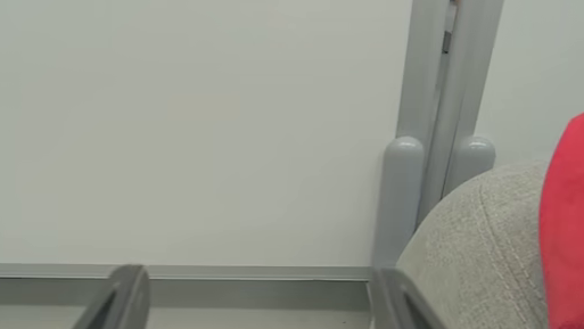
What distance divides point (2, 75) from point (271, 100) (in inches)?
10.16

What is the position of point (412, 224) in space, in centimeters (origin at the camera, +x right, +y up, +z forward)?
(12.4, -6.4, 58.6)

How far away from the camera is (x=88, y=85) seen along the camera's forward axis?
53.1 cm

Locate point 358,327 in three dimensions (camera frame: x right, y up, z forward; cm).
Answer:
(7.8, -19.3, 64.6)

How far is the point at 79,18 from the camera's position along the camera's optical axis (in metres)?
0.505

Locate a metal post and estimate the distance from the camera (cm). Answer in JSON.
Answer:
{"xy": [455, 57], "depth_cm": 53.6}

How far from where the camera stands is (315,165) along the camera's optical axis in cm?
57.4

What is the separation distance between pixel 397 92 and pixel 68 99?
1.031 ft

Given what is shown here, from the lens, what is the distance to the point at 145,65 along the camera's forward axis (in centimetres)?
52.6

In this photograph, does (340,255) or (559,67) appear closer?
(559,67)

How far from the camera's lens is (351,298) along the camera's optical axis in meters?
0.692

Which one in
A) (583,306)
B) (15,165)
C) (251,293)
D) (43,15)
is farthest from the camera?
(251,293)

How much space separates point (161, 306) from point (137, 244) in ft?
0.365

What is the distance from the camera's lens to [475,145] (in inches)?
22.08

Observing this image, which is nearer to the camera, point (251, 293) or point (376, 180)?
point (376, 180)

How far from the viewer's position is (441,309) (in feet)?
0.791

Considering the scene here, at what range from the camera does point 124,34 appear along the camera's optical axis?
1.682ft

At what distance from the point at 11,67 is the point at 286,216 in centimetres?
30.9
